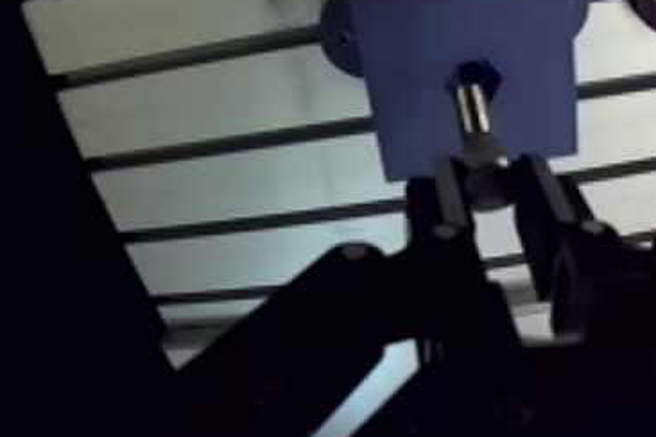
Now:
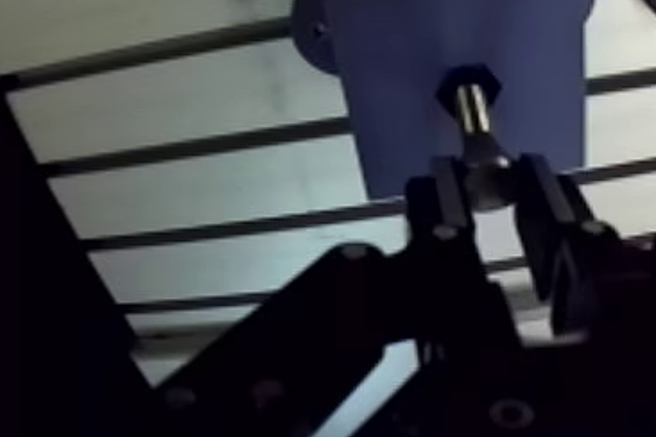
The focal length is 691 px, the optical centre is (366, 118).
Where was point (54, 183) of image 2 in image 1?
[97, 178]
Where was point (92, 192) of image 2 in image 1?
[132, 186]
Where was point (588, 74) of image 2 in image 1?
[581, 78]
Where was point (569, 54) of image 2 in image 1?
[559, 56]
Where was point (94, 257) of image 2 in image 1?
[131, 249]
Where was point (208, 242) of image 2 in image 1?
[239, 235]
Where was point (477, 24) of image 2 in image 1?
[480, 23]
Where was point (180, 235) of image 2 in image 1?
[212, 228]
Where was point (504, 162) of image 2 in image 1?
moved
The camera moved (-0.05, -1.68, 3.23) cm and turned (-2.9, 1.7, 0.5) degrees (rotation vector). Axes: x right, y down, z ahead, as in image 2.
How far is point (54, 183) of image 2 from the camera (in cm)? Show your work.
In image 1: (97, 178)
Lens distortion: too large to triangulate
Depth by eye ≈ 31.4 cm
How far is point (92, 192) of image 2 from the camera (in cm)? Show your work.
In image 1: (132, 186)
Lens distortion: too large to triangulate
Depth by eye ≈ 31.8 cm
